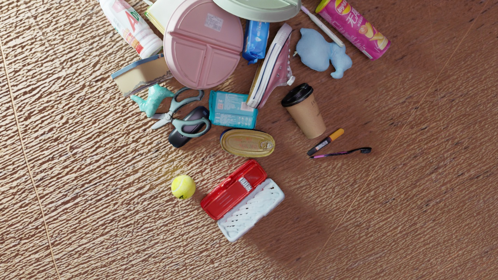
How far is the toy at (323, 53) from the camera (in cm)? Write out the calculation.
Opposite edges: (299, 39), (350, 67)
Physical size parallel to the image plane ≈ 15.6 cm
Apparent size = √((350 − 299)² + (67 − 39)²) = 58 px
Focal length ≈ 360 px
Distance = focal length × physical size / apparent size = 360 × 15.6 / 58 = 96.8 cm
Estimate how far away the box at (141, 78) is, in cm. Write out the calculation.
Opposite edges: (117, 85), (166, 63)
Physical size parallel to the image plane ≈ 12.6 cm
Apparent size = √((166 − 117)² + (85 − 63)²) = 54 px
Distance = focal length × physical size / apparent size = 360 × 12.6 / 54 = 84.0 cm
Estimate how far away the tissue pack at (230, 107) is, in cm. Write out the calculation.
Opposite edges: (209, 109), (257, 109)
Physical size parallel to the image plane ≈ 13.0 cm
Apparent size = 257 − 209 = 48 px
Distance = focal length × physical size / apparent size = 360 × 13.0 / 48 = 97.5 cm
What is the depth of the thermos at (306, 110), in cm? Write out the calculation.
Opposite edges: (291, 89), (324, 132)
Physical size parallel to the image plane ≈ 14.5 cm
Apparent size = √((324 − 291)² + (132 − 89)²) = 54 px
Distance = focal length × physical size / apparent size = 360 × 14.5 / 54 = 96.7 cm
